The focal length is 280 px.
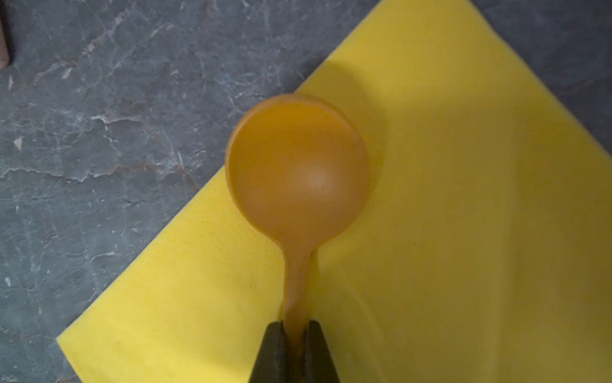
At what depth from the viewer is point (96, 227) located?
0.382ft

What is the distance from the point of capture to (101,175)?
0.11 metres

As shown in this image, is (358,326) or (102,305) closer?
(358,326)

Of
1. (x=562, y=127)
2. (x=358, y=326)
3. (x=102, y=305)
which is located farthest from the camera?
(x=102, y=305)

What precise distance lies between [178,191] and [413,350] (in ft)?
0.32

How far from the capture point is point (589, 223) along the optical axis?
76 millimetres

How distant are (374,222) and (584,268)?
0.06 m

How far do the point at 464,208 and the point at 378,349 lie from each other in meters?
0.05

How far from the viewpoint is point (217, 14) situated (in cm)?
9.0

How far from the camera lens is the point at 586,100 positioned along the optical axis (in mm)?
73

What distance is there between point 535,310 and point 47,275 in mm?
193

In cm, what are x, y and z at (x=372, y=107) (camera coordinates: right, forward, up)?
(2.0, 8.3, 2.3)

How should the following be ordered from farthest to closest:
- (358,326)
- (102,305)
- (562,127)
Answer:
(102,305)
(358,326)
(562,127)

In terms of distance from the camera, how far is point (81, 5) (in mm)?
101

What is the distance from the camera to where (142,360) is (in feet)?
0.39

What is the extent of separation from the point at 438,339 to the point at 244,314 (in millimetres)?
66

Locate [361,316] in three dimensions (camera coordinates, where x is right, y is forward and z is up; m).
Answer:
(0.018, 0.094, -0.039)

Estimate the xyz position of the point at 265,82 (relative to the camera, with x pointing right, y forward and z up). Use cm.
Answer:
(-1.4, 9.0, 3.4)

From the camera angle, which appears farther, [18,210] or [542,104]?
[18,210]

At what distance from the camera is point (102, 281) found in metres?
0.12

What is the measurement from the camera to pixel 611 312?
0.256 ft

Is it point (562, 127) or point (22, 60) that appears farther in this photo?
point (22, 60)

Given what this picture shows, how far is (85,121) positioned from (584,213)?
16.9 cm
